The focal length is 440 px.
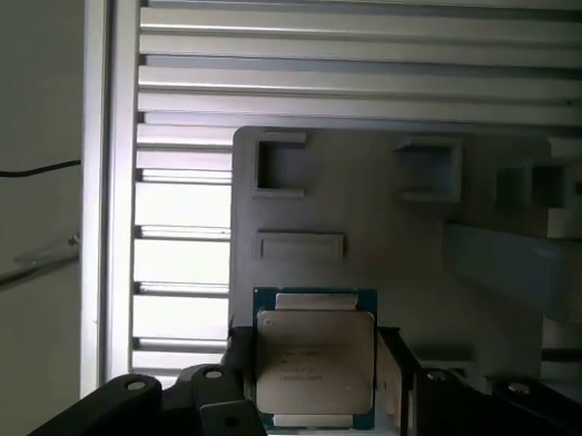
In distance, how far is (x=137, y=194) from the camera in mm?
302

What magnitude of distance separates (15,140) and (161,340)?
3.523 ft

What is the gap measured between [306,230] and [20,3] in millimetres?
1220

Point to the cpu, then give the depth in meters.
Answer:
(316,349), 0.158 meters

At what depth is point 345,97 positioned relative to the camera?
11.94 inches

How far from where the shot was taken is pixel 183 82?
0.30 m

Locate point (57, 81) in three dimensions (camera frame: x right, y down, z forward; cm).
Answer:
(-61.2, -35.7, 112.0)

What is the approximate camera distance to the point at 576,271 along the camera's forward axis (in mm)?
165

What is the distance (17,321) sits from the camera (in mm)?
1149

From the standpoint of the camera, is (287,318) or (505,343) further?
(505,343)

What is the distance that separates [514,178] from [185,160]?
8.48 inches

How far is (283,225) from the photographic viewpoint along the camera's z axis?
299mm

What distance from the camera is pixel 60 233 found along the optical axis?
1.14m

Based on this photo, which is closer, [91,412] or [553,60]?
[91,412]

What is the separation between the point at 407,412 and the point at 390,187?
0.20 meters

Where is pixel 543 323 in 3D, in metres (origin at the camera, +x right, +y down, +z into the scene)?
(0.179, 0.075, 0.315)

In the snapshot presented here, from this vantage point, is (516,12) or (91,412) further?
(516,12)

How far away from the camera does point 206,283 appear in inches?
12.13
